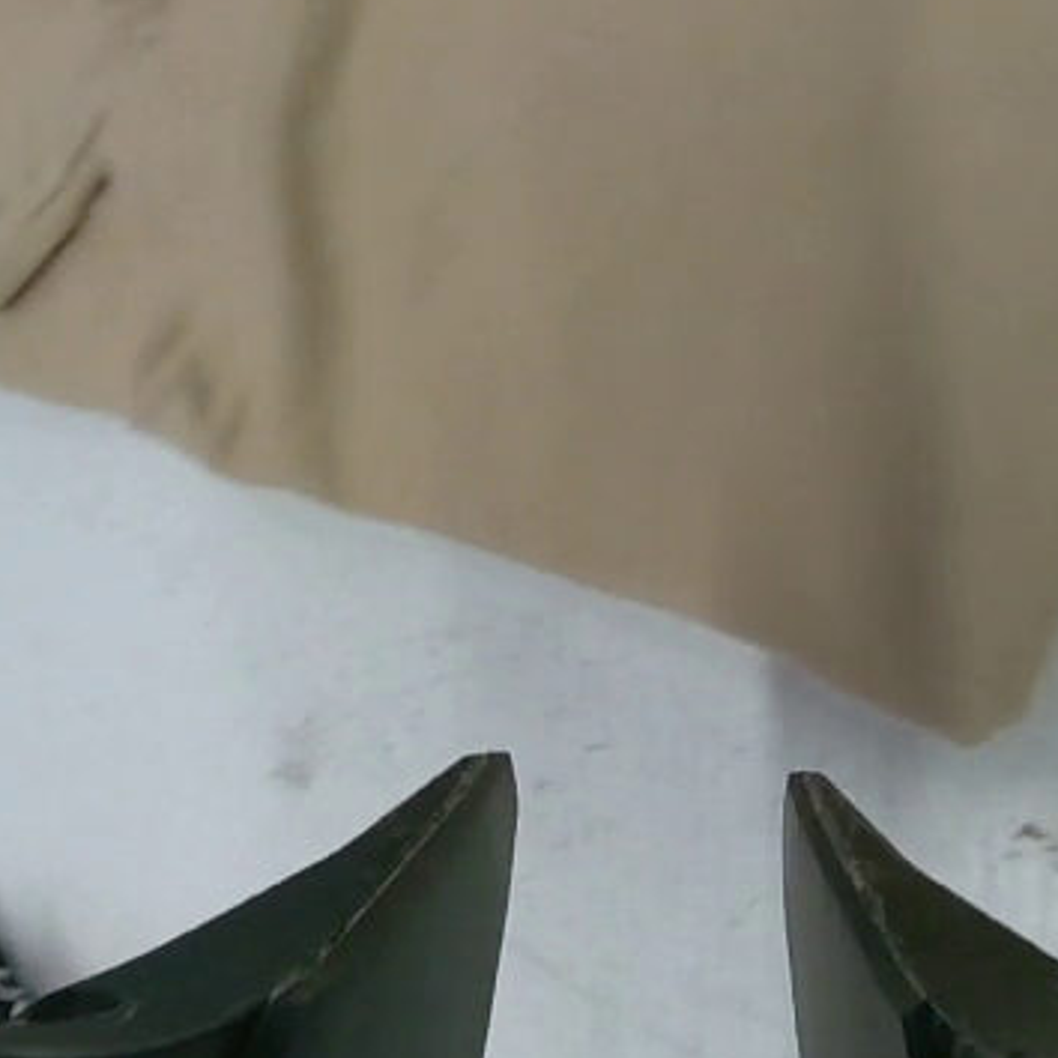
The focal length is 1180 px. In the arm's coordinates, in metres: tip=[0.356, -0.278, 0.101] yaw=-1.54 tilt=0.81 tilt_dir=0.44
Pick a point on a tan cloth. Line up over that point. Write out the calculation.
Tan cloth: pixel (718, 273)
Going straight down, the gripper lands at: (838, 678)
Error right in the picture ≈ -0.026 m
Error up in the picture ≈ 0.078 m
Picture right, in the arm's axes = (cos(yaw), sin(yaw)) = (cos(-1.54), sin(-1.54)) = (0.031, -1.000)
Picture up, in the arm's axes = (-sin(yaw), cos(yaw)) = (1.000, 0.031)
Move = error right × picture right + error up × picture up = -0.026 × (0.031, -1.000) + 0.078 × (1.000, 0.031) = (0.077, 0.028) m
Target = tip + move = (0.356, -0.278) + (0.077, 0.028) = (0.433, -0.250) m
Distance to move = √(0.077² + 0.028²) = 0.082 m
Lined up before moving (within 0.02 m)? 0.082 ≥ 0.02, so no
